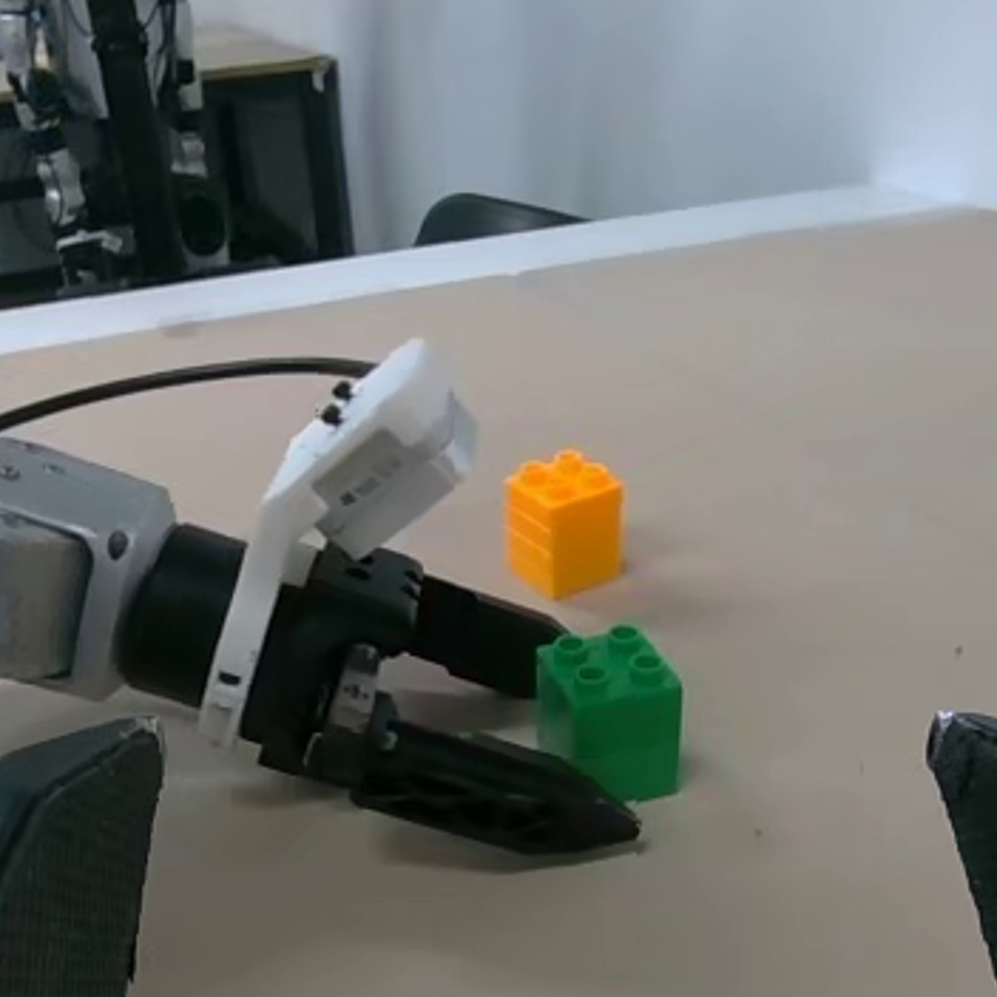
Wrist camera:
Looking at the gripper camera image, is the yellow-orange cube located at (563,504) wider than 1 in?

yes

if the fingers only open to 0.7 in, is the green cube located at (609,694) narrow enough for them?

no

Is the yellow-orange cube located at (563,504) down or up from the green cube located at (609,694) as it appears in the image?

up

